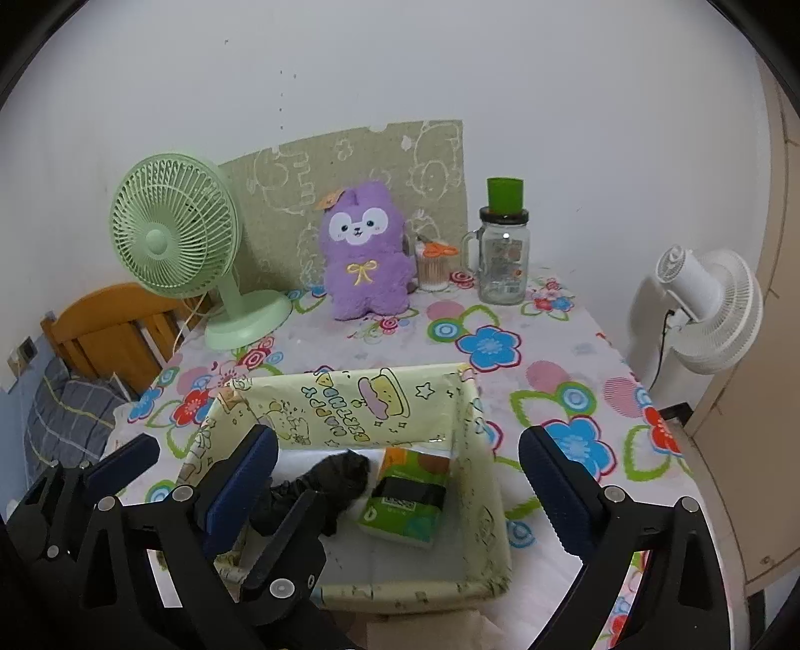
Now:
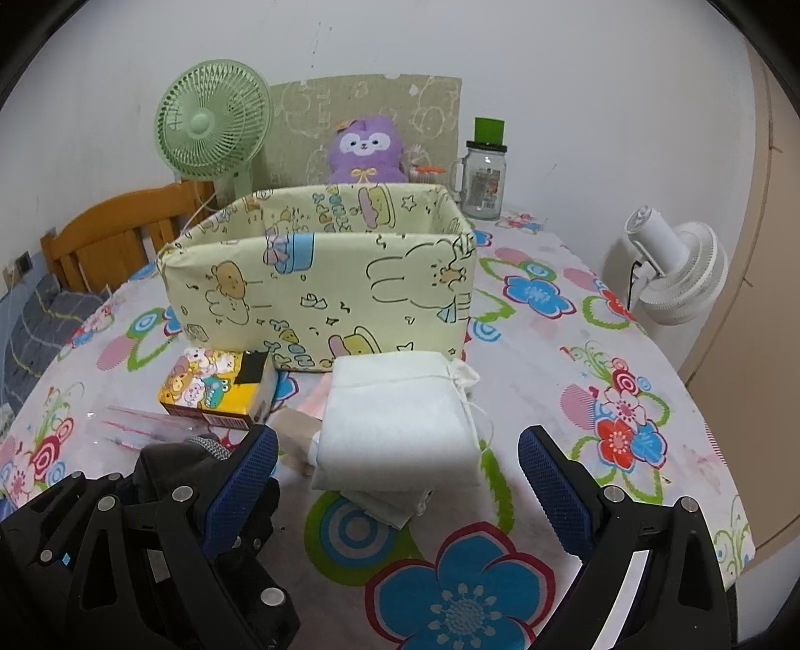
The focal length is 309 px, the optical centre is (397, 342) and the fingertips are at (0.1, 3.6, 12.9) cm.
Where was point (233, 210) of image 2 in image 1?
[211, 420]
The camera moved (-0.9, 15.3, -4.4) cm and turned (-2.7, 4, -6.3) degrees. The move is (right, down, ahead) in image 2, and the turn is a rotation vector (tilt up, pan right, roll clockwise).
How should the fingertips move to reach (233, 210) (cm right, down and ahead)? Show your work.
Same point in image 1: (211, 420)
Lens distortion: too large to triangulate
Depth by eye: about 22.6 cm
Right of the camera: about -14.5 cm
Down from the camera: about -11.6 cm
From the fingertips = (right, down, depth) - fingertips = (-14.5, -11.6, 22.6) - (0.1, 3.6, 12.9) = (-14.6, -15.2, 9.7) cm
Between the fingers? no
